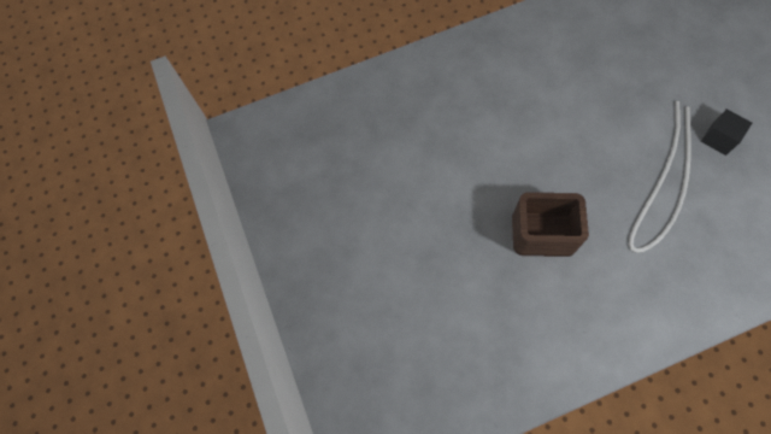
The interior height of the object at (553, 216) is 2.0 inches.
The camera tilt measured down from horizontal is 69 deg.
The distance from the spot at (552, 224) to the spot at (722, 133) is 10.3 inches.
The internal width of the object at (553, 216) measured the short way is 2.0 inches.
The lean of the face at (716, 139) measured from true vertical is 0 deg.
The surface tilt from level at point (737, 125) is 0 deg.
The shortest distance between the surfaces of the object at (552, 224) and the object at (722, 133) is 8.7 inches.
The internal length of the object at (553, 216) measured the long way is 2.6 inches.
